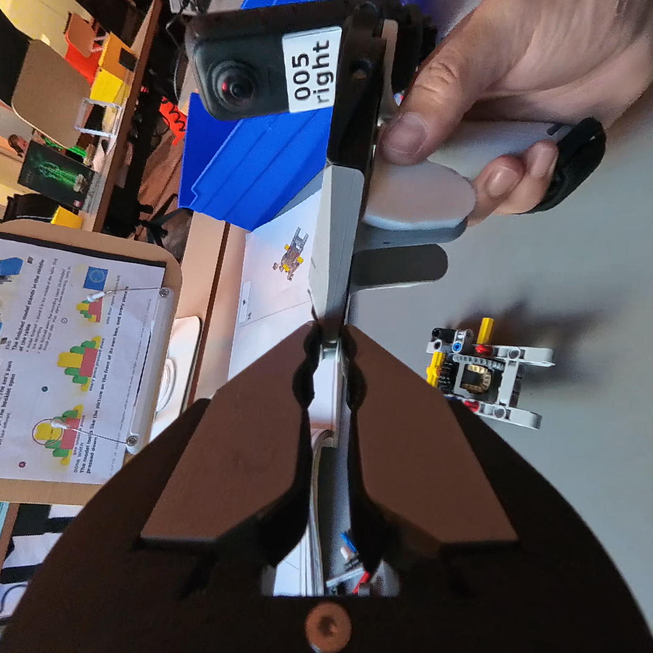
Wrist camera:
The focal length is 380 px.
Quick sanity check: the spot at column 60, row 494 more than 92 cm out from the camera? Answer yes or no. -> no
For this image, determine the depth of the spot at column 568, row 416. -> around 19.1 cm
How far does the camera sit from the spot at column 355, row 188? -> around 14.6 cm
From the camera, how far is the spot at column 617, row 291? -> around 19.4 cm
Between the spot at column 580, row 220 and the spot at column 582, row 569, what's closest to the camera? -> the spot at column 582, row 569
distance the spot at column 580, row 220 and the spot at column 582, row 569 -> around 21.7 cm
